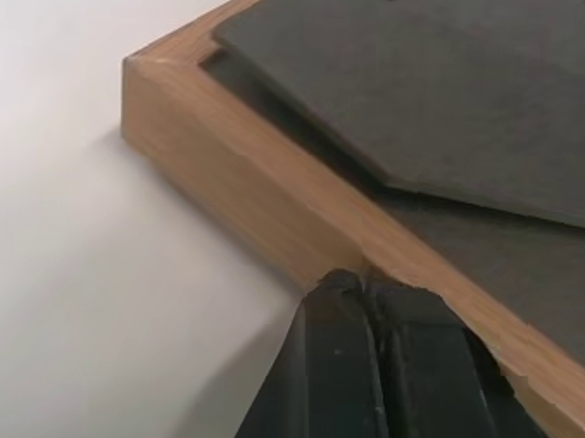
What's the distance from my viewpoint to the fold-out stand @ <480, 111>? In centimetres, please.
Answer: The camera is 11.9 centimetres from the fold-out stand @ <480, 111>.
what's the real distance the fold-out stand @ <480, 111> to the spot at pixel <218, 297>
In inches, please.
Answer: They're about 2.3 inches apart.
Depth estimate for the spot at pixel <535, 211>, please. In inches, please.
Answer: Close to 4.3 inches.
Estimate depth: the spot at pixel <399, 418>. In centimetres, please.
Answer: The depth is 6.2 centimetres.
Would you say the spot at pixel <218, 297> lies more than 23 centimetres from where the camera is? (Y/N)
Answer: N
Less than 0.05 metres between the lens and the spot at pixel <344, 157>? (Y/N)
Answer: N
